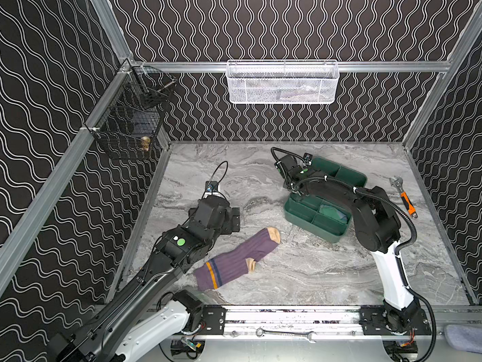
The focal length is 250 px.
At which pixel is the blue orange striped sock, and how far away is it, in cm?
(323, 208), 93.5 cm
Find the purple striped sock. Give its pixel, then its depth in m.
(217, 271), 0.848 m
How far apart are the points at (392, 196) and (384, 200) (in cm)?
51.2
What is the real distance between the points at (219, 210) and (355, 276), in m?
0.553
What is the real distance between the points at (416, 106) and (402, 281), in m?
0.794
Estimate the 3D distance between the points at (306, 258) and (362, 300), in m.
0.212
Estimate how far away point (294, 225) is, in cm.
95.4
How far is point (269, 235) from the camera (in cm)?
92.3
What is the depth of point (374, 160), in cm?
117.0
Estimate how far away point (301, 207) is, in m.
0.941
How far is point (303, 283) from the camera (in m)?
0.835
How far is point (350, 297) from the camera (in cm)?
80.8
